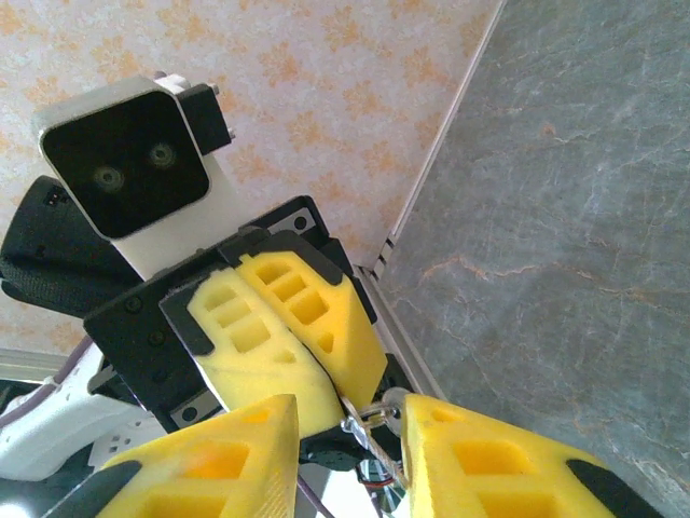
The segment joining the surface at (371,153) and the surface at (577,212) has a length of 362mm.
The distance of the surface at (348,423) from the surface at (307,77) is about 552mm.
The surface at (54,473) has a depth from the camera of 376mm.
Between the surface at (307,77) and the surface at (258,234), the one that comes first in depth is the surface at (258,234).
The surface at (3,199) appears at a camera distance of 547mm.
